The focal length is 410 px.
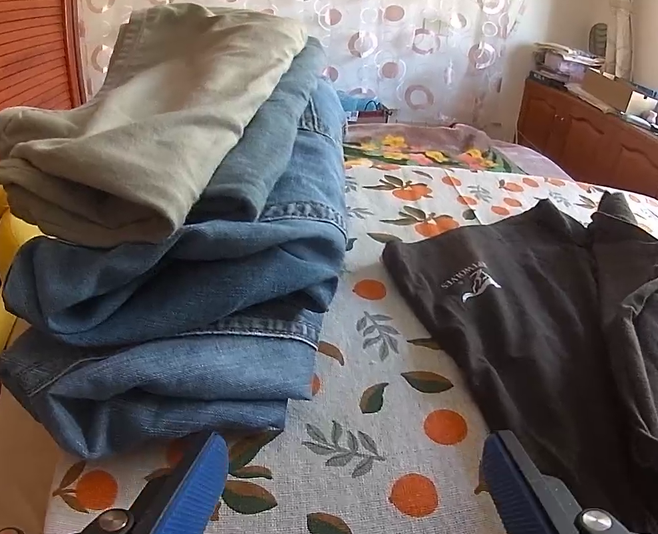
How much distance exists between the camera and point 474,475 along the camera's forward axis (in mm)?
160

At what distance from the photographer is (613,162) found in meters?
1.500

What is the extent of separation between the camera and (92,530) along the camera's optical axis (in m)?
0.061

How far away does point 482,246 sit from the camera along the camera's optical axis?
11.62 inches

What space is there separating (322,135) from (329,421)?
0.161 m

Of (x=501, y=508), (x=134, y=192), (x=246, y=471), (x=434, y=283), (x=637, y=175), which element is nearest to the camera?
(x=501, y=508)

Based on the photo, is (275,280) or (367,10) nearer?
(275,280)

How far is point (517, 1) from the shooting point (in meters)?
1.755

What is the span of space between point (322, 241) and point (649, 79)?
2.387 m

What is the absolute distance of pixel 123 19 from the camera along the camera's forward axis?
60.89 inches

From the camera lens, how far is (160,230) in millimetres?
139

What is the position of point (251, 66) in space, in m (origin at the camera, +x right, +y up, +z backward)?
(-0.044, 0.112, -0.206)

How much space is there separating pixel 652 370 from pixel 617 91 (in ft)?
6.390

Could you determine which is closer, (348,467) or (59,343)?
(59,343)

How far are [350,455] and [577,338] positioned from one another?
16.2 cm

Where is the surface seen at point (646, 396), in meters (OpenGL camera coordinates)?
(0.158, -0.058, -0.152)

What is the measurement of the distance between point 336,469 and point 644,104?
209.8cm

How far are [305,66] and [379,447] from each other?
240mm

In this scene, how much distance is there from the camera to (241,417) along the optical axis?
0.525 ft

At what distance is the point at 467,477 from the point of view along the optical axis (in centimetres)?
15.9

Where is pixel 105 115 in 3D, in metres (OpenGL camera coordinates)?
(-0.097, 0.070, -0.153)

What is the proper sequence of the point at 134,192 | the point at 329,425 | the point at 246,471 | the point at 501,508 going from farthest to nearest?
1. the point at 329,425
2. the point at 246,471
3. the point at 134,192
4. the point at 501,508

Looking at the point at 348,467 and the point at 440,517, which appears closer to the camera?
the point at 440,517
